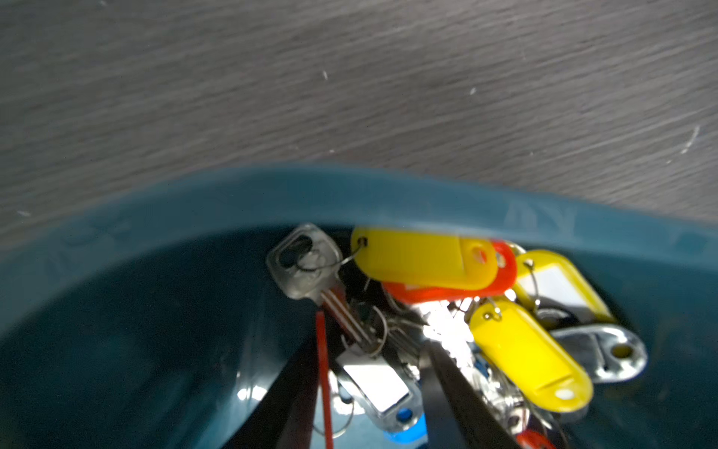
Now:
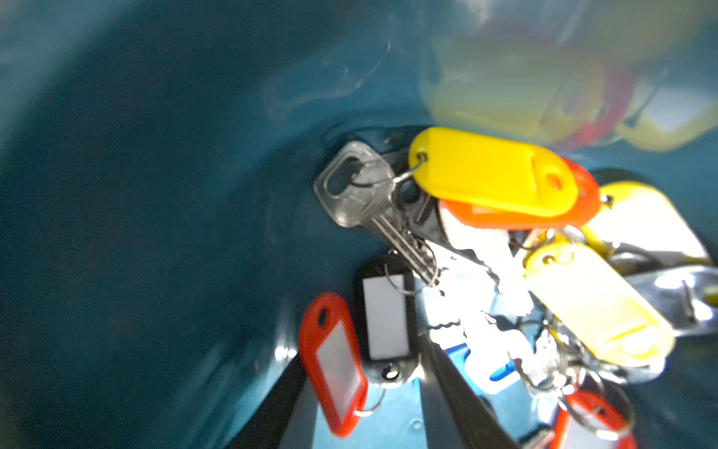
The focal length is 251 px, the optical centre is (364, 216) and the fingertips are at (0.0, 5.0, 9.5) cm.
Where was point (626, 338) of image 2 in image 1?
[555, 385]
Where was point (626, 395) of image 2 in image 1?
[564, 434]
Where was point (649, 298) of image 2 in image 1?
[569, 350]
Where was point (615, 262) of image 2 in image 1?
[541, 316]
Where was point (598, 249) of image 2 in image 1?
[526, 304]
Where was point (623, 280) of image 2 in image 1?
[548, 334]
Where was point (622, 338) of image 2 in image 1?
[552, 386]
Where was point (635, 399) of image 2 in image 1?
[571, 437]
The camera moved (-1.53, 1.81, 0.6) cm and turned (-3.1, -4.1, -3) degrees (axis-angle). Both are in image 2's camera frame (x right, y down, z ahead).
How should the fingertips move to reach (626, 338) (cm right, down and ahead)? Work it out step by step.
Match in image 1: (555, 385)
Lens distortion: small
Without the rotation = (555, 385) rotated by (3.1, 4.1, 3) degrees = (568, 385)
Shift in x = 568 - 626 = -58 px
Pixels from centre = 568 - 364 = 204 px
Depth = (focal length * move right - pixels from centre * move ahead) / shift = (251 * (-1.53) - 204 * 0.6) / (-58) = (-384.03 - 122.4) / (-58) = -506.43 / (-58) = 8.7 cm
Right of the camera ≈ 9.2 cm
Down from the camera ≈ 4.0 cm
Offset = (right, down, depth) - fingertips = (9.2, 4.0, 8.7) - (0.0, 5.0, 9.5) = (9.2, -1.0, -0.8) cm
Would closing now pinch that exact spot? no
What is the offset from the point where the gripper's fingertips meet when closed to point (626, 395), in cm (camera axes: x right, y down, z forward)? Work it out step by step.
Match in image 1: (564, 434)
Lens distortion: small
Without the rotation = (564, 434) rotated by (3.1, 4.1, 3) degrees = (573, 434)
Shift in x = 573 - 626 = -53 px
Pixels from centre = 573 - 364 = 209 px
Depth = (focal length * move right - pixels from centre * move ahead) / shift = (251 * (-1.53) - 209 * 0.6) / (-53) = (-384.03 - 125.4) / (-53) = -509.43 / (-53) = 9.6 cm
Right of the camera ≈ 10.1 cm
Down from the camera ≈ 6.5 cm
Offset = (right, down, depth) - fingertips = (10.1, 6.5, 9.6) - (0.0, 5.0, 9.5) = (10.1, 1.5, 0.1) cm
Would closing now pinch that exact spot? no
